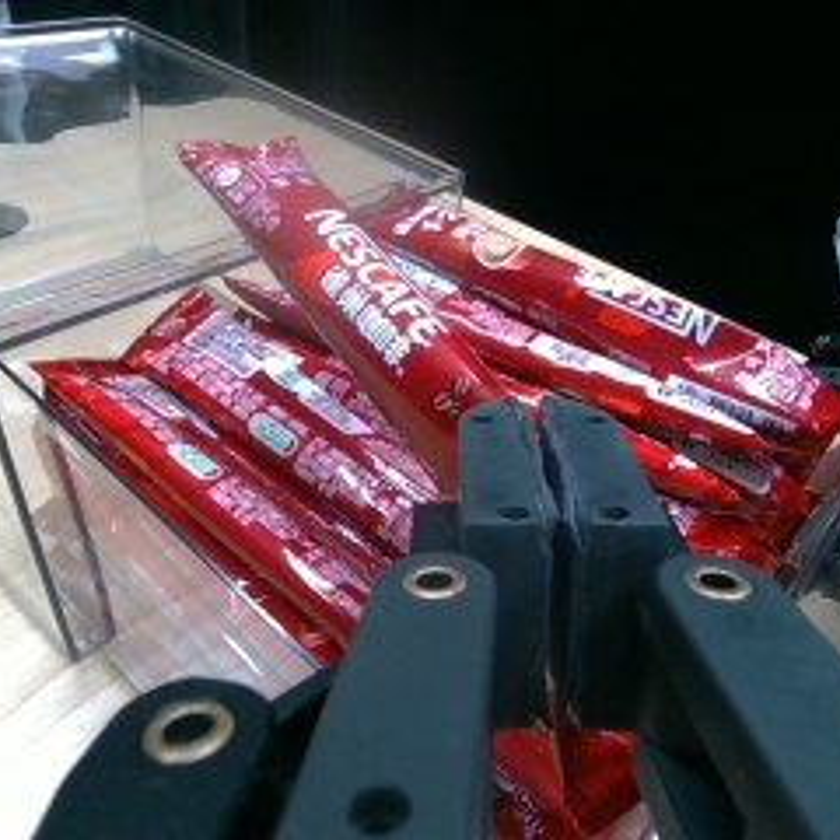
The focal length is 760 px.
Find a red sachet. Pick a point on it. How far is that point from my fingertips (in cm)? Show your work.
Where the fingertips would meet: at (520, 470), depth ≈ 11.4 cm
Red sachet: at (715, 362), depth ≈ 18.3 cm
Forward = object depth - fingertip depth = 18.3 - 11.4 = 6.9 cm
Right of the fingertips ≈ 5.3 cm
Down from the fingertips ≈ -2.2 cm
Total distance = sqrt(forward^2 + right^2 + down^2) = sqrt(6.9^2 + 5.3^2 + (-2.2)^2) = 9.0 cm
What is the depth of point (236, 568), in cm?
14.5
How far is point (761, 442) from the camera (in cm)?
16.5
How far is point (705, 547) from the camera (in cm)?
15.2
